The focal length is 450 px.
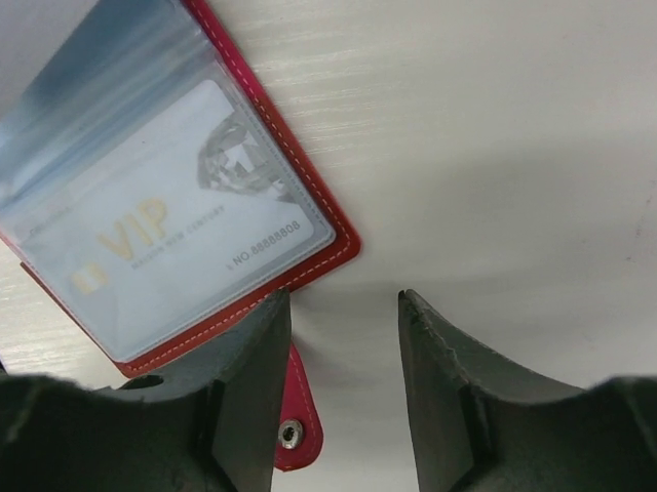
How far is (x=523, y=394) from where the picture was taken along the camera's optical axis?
2.52 inches

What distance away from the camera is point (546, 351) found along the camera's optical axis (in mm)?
156

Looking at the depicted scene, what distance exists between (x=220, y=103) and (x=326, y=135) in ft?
0.105

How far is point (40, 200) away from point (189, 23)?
2.99 inches

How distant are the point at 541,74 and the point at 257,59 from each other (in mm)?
82

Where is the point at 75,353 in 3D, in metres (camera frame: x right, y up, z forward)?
(-0.096, -0.041, 0.172)

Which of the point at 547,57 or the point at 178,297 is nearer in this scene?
the point at 547,57

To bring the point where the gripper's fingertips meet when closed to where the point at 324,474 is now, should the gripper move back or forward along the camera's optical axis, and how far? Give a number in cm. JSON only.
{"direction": "forward", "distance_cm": 3.4}

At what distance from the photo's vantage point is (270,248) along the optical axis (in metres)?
0.140

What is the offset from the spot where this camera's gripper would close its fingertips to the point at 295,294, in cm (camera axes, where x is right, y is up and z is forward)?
(-1.6, 0.0, 0.6)

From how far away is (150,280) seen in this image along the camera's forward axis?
0.493 ft

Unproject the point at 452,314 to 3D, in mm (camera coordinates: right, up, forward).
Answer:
(43, -24, 154)

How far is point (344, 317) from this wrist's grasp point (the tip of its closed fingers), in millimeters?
11

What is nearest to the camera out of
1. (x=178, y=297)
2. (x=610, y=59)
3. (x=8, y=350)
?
(x=610, y=59)

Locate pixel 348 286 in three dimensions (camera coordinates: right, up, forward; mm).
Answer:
(7, -14, 152)

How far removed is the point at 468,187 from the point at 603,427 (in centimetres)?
11.2

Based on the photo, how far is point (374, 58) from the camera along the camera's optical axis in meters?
0.127

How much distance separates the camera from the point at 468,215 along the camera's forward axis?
0.141 meters

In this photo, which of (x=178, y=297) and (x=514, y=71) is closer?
(x=514, y=71)

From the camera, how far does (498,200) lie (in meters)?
0.138

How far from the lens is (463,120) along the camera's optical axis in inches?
5.14

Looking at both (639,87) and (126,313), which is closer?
(639,87)

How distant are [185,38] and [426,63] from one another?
0.069m

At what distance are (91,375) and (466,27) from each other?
0.590ft

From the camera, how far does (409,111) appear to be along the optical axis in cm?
13.1

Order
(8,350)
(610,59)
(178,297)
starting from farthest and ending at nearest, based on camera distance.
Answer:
(8,350) → (178,297) → (610,59)

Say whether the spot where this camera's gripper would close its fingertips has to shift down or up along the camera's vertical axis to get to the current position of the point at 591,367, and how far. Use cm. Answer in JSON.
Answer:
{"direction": "down", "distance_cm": 2.7}
